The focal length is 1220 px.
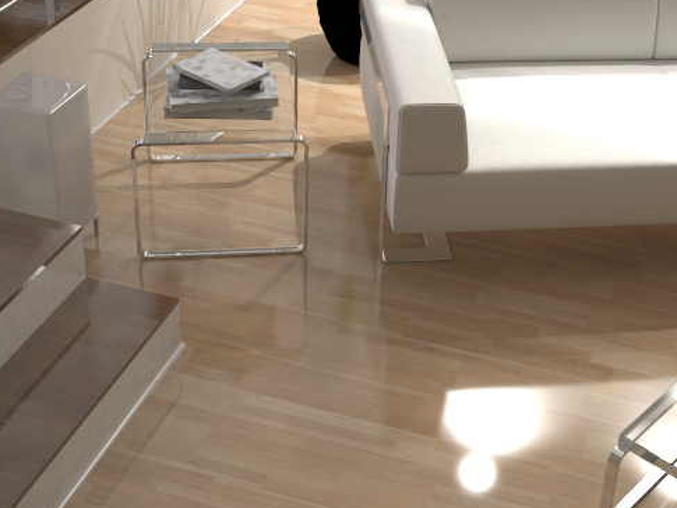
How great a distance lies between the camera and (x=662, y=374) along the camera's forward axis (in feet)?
10.1

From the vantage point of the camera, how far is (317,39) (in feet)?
15.3

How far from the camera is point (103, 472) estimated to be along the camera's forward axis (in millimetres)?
2803

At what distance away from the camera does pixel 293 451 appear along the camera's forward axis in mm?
2855

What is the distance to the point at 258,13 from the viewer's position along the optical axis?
15.9 feet

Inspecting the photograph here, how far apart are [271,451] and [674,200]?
1.27m

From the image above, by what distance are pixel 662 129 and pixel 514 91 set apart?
1.45 ft

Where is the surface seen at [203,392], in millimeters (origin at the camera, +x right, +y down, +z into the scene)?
(-318, 325, 3015)

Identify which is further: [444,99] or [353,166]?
[353,166]

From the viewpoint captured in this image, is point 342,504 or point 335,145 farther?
point 335,145

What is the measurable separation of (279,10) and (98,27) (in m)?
1.13

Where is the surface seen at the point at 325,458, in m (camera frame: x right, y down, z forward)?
(-0.02, 0.46, 2.84)

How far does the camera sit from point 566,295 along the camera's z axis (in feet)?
11.0

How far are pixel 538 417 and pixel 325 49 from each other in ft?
6.81

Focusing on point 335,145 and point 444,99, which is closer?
point 444,99

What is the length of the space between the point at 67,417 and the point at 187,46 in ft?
4.43

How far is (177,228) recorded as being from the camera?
3587 mm

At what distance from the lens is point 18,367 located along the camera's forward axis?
2.85 m

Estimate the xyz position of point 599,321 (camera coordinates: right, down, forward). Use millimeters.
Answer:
(698, 181, 3253)

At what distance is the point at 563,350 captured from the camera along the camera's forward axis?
3.15 metres

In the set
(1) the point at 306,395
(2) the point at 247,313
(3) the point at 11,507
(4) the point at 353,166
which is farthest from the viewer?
(4) the point at 353,166

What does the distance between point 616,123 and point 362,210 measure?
814 mm

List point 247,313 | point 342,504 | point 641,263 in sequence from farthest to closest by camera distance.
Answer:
point 641,263, point 247,313, point 342,504
